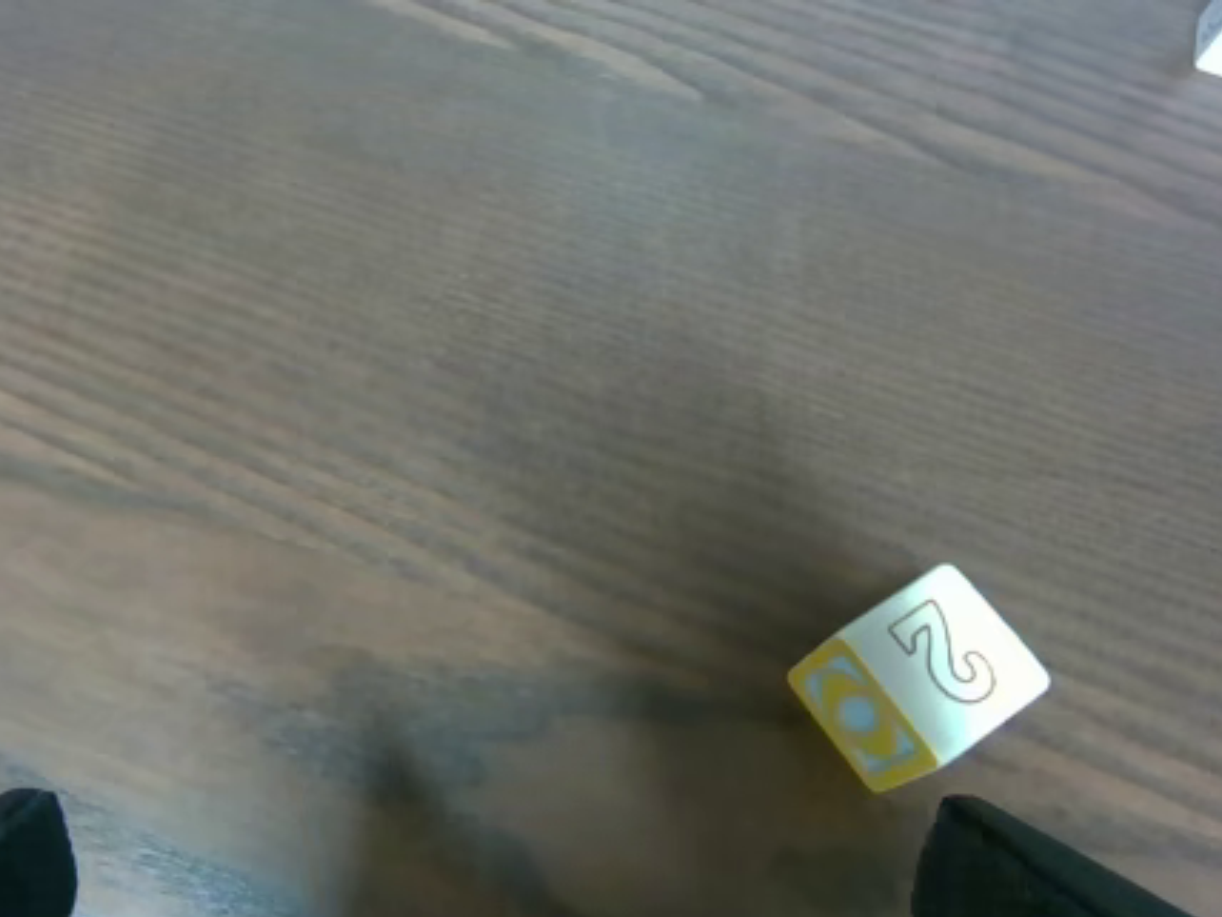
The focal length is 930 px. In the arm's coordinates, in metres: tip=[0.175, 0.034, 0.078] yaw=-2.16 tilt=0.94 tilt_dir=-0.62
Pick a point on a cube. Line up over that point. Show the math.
Cube: at (926, 672)
Spot straight below the gripper: (451, 914)
Offset right in the picture ~ 0.086 m
Offset up in the picture ~ 0.041 m
Picture right, in the arm's axes = (cos(yaw), sin(yaw)) = (cos(-2.16), sin(-2.16)) = (-0.556, -0.831)
Picture up, in the arm's axes = (-sin(yaw), cos(yaw)) = (0.831, -0.556)
Move = offset right * picture right + offset up * picture up = 0.086 * (-0.556, -0.831) + 0.041 * (0.831, -0.556) = (-0.014, -0.094) m
New position = tip + move = (0.175, 0.034) + (-0.014, -0.094) = (0.161, -0.060) m
Length of the move = sqrt((-0.014)**2 + (-0.094)**2) = 0.095 m
Lined up already (within 0.02 m)? 0.095 >= 0.02, so no
